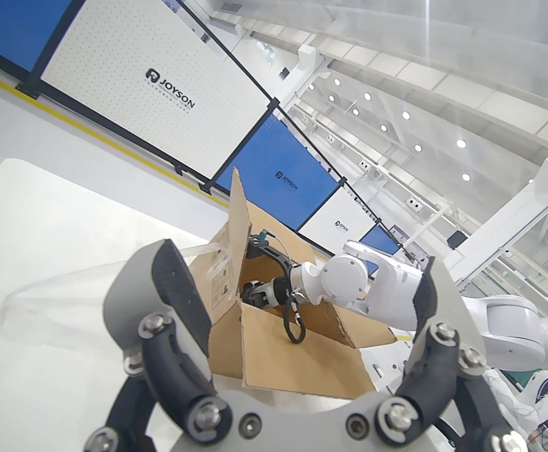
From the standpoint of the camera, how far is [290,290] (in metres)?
0.442

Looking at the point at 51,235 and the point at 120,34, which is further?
the point at 120,34

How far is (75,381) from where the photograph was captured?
30.5 cm

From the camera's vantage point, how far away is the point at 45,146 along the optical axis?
1.647 metres

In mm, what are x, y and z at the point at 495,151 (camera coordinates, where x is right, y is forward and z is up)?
(6341, 6633, 2210)

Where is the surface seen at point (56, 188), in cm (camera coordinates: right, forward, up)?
(-41.9, 52.5, 7.2)

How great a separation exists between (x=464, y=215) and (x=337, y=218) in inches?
223.43

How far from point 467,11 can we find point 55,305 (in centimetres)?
858.4

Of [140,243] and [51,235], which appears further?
[140,243]

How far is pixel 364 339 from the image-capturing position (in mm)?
547

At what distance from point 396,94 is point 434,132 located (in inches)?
69.33

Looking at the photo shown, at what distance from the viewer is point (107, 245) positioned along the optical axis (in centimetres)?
50.7

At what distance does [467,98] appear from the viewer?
6.588 meters

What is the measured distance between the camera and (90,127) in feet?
7.120

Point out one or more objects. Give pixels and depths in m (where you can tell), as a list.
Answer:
- clear plastic bag (51, 298)
- box (299, 363): 0.341 m

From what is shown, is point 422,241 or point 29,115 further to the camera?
point 422,241

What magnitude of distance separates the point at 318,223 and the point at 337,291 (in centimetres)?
354.1

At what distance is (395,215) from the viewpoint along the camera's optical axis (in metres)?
7.716
